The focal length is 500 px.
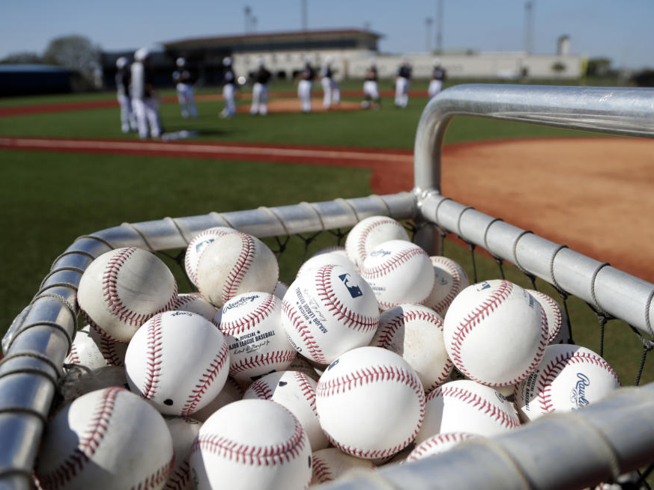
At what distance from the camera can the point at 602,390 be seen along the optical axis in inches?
62.4

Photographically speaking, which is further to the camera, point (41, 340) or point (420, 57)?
point (420, 57)

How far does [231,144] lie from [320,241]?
7.36m

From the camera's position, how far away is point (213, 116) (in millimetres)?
18543

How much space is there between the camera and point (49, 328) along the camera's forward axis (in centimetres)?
126

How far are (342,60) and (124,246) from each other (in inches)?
2075

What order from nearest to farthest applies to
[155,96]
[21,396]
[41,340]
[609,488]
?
[21,396] < [41,340] < [609,488] < [155,96]

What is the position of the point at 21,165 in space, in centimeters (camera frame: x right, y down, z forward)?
(-608, -158, 987)

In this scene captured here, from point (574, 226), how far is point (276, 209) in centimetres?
445

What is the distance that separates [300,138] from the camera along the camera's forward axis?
12401 millimetres

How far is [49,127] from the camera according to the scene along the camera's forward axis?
1628 centimetres

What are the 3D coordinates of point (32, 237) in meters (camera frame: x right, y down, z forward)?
(-3.27, -0.08, 5.52)

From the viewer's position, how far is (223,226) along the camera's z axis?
2.29m

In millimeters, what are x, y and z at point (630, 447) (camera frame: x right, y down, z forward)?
(482, 322, 797)

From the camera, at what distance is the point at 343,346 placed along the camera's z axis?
1774mm

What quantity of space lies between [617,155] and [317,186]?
6668 mm

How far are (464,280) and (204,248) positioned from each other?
1.23m

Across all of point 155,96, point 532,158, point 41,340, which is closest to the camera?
point 41,340

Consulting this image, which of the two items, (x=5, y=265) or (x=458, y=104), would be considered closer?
(x=458, y=104)

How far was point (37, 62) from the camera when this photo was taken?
7209 cm

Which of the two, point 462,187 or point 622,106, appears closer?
point 622,106

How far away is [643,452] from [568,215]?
19.0ft

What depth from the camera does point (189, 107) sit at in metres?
19.8
